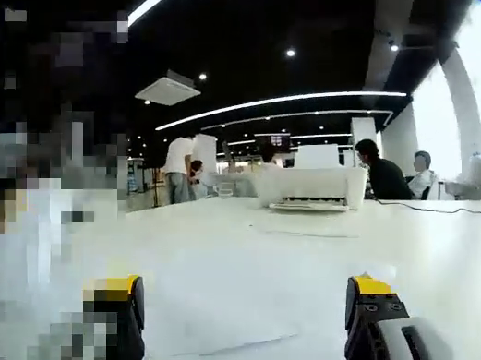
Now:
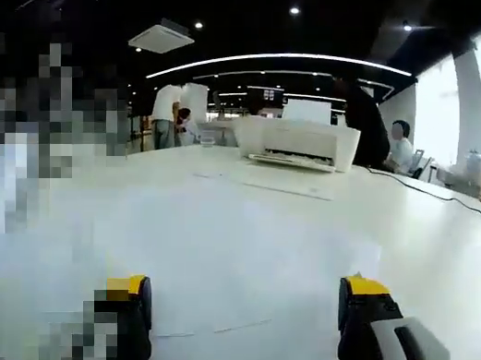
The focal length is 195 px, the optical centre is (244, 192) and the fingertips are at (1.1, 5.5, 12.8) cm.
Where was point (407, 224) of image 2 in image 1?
[421, 245]
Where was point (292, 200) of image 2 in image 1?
[316, 241]
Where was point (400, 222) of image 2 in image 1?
[411, 243]
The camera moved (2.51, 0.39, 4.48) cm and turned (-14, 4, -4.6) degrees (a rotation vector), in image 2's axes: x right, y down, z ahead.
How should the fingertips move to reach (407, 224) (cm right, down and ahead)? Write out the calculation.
In image 1: (421, 245)
Lens distortion: too large to triangulate
Depth ≈ 22.5 cm
Right of the camera ≈ 25.9 cm
Down from the camera ≈ 5.2 cm
From the fingertips = (right, down, depth) - fingertips = (25.9, 5.2, 22.5) - (1.1, 5.5, 12.8) = (24.8, -0.3, 9.7) cm
Would the fingertips close on that exact spot? no
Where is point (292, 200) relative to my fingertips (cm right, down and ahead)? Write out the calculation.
In image 1: (316, 241)
Lens distortion: small
Corrected for the turn = (316, 241) rotated by (14, -4, 4.6) degrees = (297, 197)
Parallax in x = 297 - 292 = 5 px, too small to triangulate
Depth ≈ 30.6 cm
Right of the camera ≈ 7.6 cm
Down from the camera ≈ 1.4 cm
From the fingertips = (right, down, depth) - fingertips = (7.6, 1.4, 30.6) - (1.1, 5.5, 12.8) = (6.5, -4.1, 17.8) cm
Would the fingertips close on that exact spot? no
